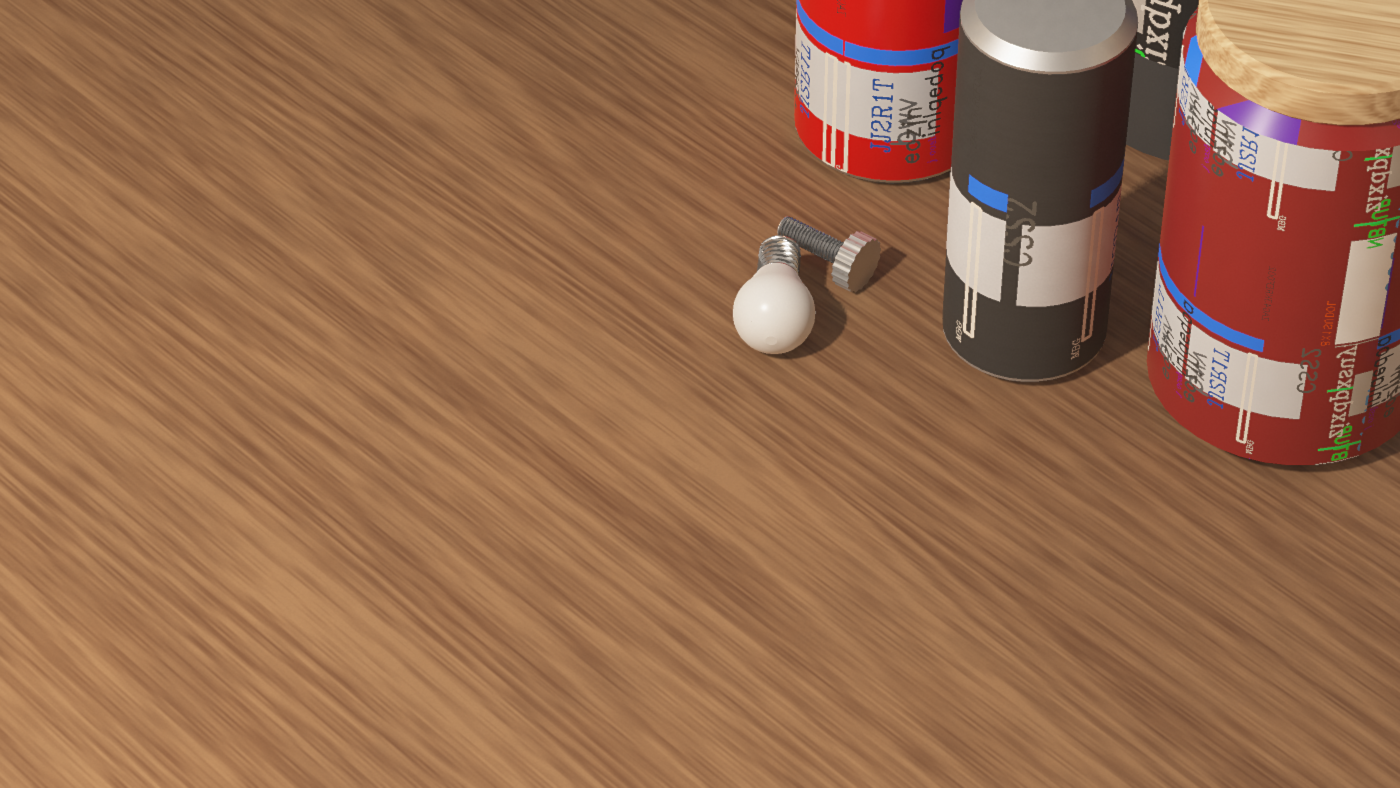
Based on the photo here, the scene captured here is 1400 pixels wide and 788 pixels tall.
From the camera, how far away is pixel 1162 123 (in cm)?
123.0

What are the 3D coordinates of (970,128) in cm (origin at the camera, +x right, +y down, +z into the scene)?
(8.2, -8.0, 110.0)

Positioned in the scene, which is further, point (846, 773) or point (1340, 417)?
point (1340, 417)

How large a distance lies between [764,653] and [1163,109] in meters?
0.266

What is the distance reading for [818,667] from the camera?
107.4cm

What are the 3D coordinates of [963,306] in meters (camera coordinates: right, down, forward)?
(0.083, -0.028, 1.148)

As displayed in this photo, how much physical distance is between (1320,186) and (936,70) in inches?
7.28

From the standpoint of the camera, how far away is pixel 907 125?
1209mm

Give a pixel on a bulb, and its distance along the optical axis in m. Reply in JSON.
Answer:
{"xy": [775, 300], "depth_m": 1.153}

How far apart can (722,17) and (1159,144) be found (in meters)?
0.168

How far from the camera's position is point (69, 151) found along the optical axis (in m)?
1.245

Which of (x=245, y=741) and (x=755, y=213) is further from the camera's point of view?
(x=755, y=213)

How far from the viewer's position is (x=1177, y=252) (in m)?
1.103

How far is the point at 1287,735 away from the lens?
105.5 cm

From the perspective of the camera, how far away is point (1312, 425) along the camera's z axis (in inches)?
43.86

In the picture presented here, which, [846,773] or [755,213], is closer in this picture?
[846,773]

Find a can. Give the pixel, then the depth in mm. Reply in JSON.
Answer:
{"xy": [1036, 182], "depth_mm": 1098}

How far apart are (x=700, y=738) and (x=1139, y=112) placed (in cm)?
30.3

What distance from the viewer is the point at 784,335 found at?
1.156 metres
